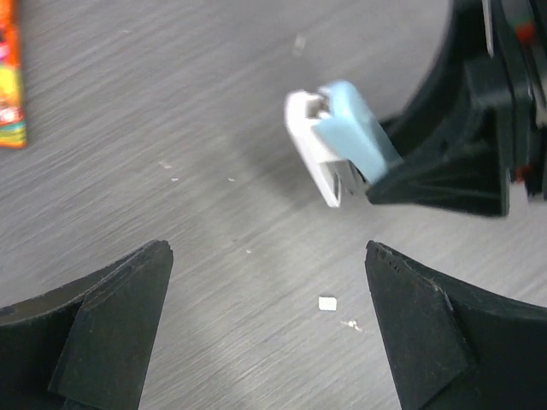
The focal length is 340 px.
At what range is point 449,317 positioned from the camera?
8.0 cm

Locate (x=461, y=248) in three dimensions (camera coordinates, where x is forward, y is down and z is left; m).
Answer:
(0.345, 0.044, -0.195)

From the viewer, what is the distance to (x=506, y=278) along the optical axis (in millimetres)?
346

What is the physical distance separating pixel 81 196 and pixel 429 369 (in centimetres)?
33.1

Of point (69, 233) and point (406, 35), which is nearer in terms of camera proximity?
point (69, 233)

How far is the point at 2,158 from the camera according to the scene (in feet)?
1.051

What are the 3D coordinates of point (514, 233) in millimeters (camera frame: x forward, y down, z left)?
(351, 28, -253)

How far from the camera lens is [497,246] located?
1.143 ft

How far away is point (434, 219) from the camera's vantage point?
1.135ft

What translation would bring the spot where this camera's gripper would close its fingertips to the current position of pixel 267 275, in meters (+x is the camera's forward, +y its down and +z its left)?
(0.180, 0.049, 0.004)

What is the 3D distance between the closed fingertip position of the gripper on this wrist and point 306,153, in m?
0.075

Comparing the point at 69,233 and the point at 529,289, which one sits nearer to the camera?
the point at 69,233

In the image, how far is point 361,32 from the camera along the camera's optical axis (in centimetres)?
35.8

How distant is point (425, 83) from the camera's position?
19.0cm

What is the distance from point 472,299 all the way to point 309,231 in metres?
0.255

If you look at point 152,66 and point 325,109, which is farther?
point 152,66

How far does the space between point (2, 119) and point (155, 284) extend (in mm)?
288

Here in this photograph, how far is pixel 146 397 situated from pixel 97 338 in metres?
0.277

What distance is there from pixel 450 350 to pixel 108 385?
3.58 inches

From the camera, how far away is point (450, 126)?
0.502ft

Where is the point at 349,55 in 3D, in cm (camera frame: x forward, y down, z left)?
(35.5, -16.2, -8.1)

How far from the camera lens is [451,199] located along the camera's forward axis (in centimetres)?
20.4

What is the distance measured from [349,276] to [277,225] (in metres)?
0.088

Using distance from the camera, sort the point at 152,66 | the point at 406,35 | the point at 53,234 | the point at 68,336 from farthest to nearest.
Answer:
the point at 406,35 > the point at 152,66 > the point at 53,234 > the point at 68,336

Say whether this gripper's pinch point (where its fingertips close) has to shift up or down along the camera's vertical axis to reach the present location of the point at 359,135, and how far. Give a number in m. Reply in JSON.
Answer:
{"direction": "up", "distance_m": 0.057}

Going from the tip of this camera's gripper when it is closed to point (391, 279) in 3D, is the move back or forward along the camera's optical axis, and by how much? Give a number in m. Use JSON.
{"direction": "back", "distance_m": 0.032}

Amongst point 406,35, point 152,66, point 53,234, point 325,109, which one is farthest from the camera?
point 406,35
